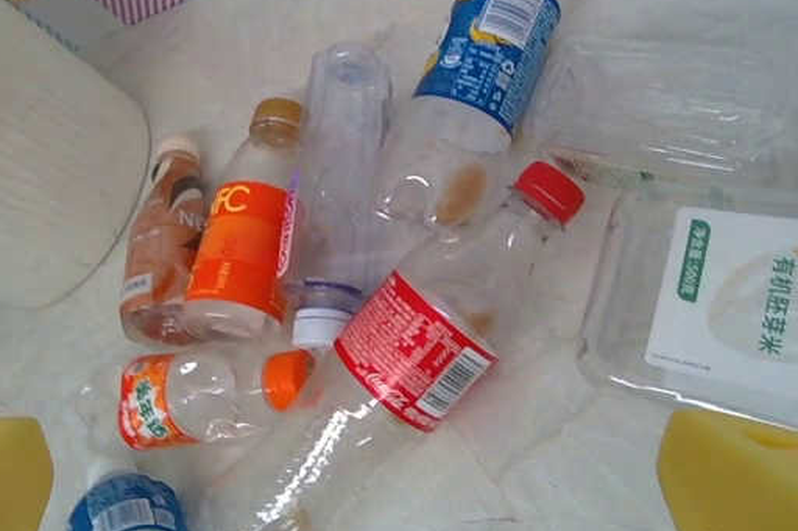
Operator: The gripper needs to line up with the red-capped bottle @ (418,352); what side-to-side move does that take (mm)? Tell me briefly.
Robot: My estimate is 30 millimetres to the right.
Operator: The blue-capped bottle @ (490,35), left of the hand or right of it? Tell me briefly.
Robot: Easy: right.
Operator: Is the blue-labelled bottle @ (131,525) on the gripper's right or left side? Tell me briefly.
Robot: For the blue-labelled bottle @ (131,525), it's left.
Operator: Teleop check — nudging the hand 100 millimetres forward, would it still be short of the blue-capped bottle @ (490,35)? Yes or no?
Robot: yes
Operator: Estimate how far from the lens the red-capped bottle @ (418,352) is. (Unit: mm) Tell me briefly.
Robot: The depth is 256 millimetres.
Operator: With 300 millimetres more along my pointing direction, would I still be short of the blue-labelled bottle @ (131,525)? Yes or no?
Robot: no
